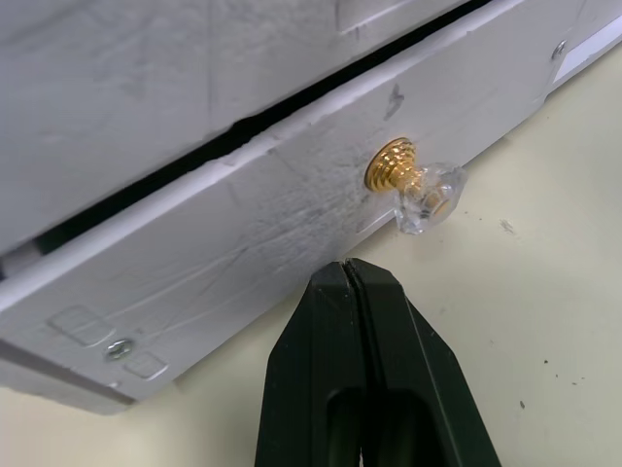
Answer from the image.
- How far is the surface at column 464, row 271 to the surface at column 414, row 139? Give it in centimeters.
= 4.5
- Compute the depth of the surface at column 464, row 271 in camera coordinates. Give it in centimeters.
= 10.8
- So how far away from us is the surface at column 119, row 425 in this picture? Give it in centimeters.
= 9.4
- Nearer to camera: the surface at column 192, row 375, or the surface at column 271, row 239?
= surface at column 271, row 239
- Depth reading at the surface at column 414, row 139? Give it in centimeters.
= 8.4
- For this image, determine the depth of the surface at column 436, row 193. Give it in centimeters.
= 7.9
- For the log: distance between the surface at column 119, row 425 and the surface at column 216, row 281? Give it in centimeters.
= 5.3
